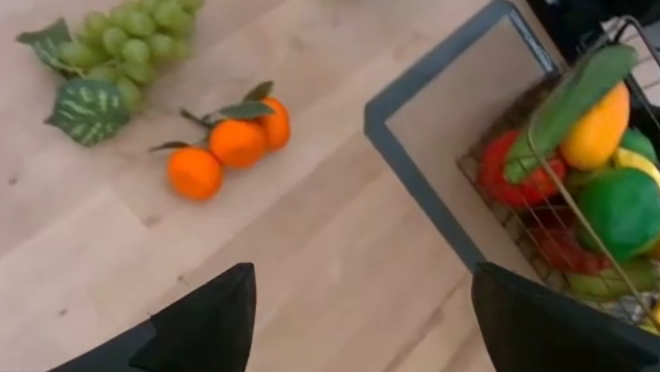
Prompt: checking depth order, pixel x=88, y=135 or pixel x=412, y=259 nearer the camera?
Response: Pretty sure it's pixel x=88, y=135.

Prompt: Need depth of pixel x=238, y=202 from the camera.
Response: I'd estimate 36.9 centimetres.

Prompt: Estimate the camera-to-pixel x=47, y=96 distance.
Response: It's roughly 32.4 centimetres from the lens.

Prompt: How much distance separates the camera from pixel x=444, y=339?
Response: Approximately 42.9 centimetres.

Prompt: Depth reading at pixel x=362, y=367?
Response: Around 38.8 centimetres.

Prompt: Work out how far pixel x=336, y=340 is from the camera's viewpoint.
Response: I'd say 38.3 centimetres.

